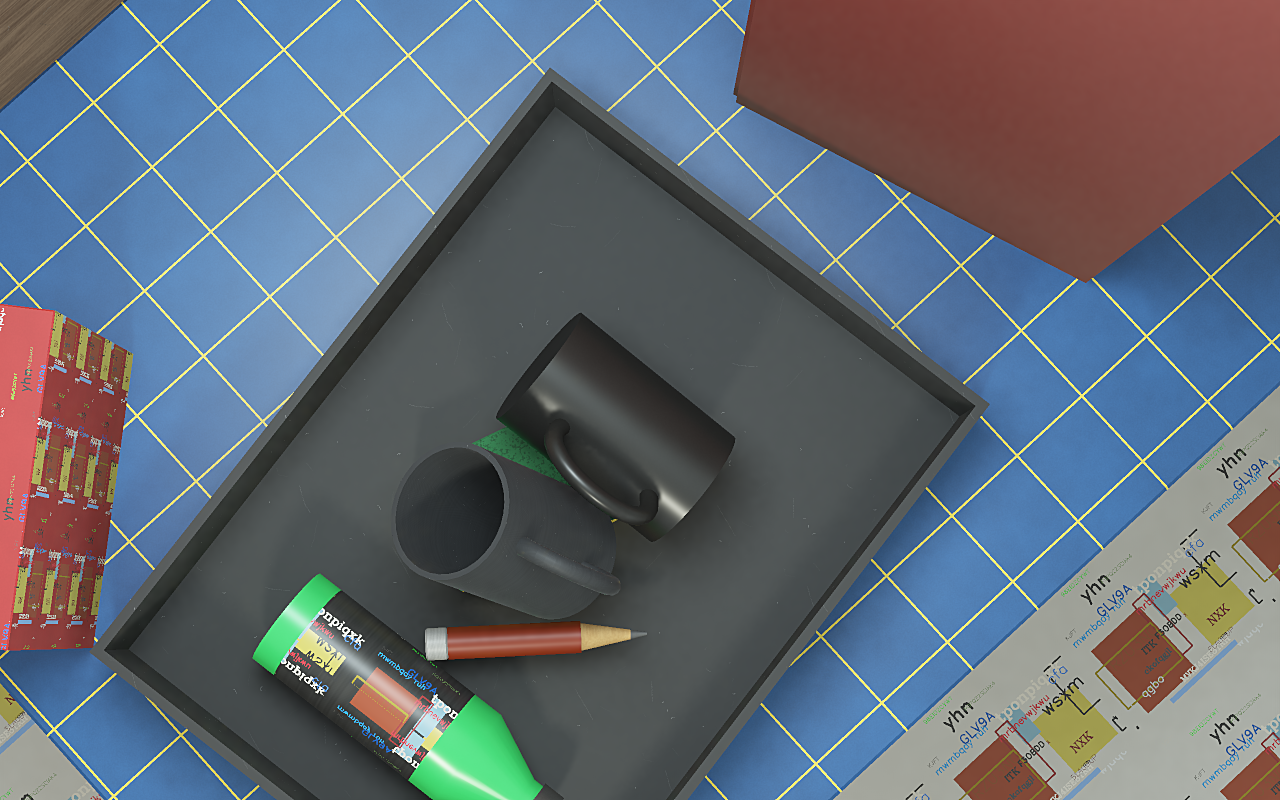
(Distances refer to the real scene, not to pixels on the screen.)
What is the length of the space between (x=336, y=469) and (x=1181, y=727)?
100.7 cm

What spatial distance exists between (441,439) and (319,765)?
19.4 centimetres

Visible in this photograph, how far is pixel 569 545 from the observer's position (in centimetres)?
141.4

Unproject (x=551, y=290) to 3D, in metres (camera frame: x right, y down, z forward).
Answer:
(-0.050, -0.062, 1.539)

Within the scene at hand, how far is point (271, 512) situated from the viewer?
152.8 cm

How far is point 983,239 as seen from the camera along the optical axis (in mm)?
1546

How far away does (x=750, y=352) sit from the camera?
5.042ft

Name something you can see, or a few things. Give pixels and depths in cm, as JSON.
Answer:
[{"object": "marker", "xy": [520, 639], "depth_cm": 147.9}]

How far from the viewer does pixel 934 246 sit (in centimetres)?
154.5

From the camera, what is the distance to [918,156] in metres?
1.448

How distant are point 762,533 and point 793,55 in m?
0.294

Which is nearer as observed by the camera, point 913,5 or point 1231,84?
point 1231,84

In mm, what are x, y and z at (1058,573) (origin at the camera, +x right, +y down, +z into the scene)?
(235, 98, 1530)

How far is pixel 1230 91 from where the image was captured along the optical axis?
1.060m

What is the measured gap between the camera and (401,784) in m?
1.516

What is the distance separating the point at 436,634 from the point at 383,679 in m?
0.039

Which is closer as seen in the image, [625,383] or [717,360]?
[625,383]

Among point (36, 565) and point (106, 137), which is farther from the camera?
point (106, 137)
